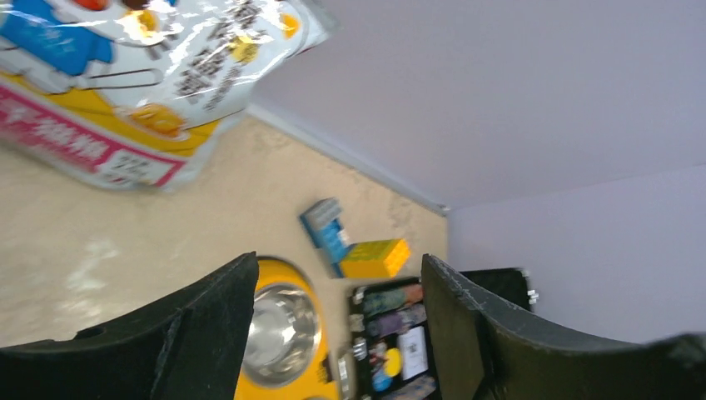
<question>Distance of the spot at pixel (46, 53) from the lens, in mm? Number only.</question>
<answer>261</answer>
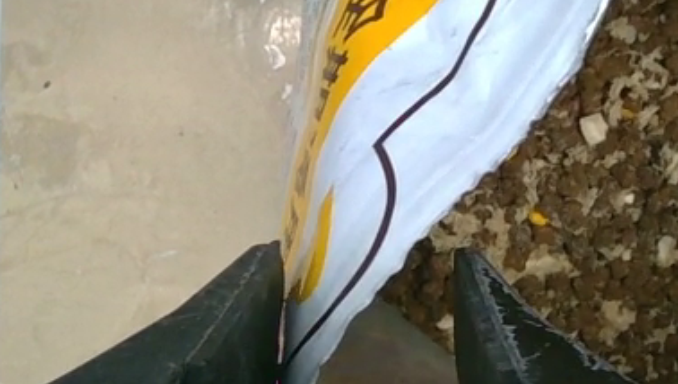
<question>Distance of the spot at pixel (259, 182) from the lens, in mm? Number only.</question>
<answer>445</answer>
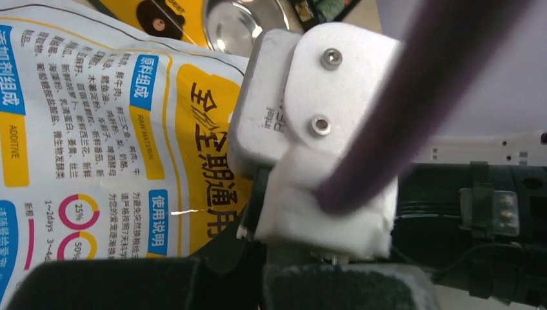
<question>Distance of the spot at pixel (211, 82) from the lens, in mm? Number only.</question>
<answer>148</answer>
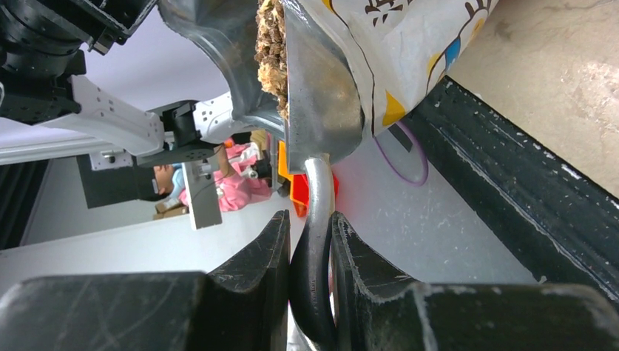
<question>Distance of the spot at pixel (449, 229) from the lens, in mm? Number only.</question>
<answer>428</answer>
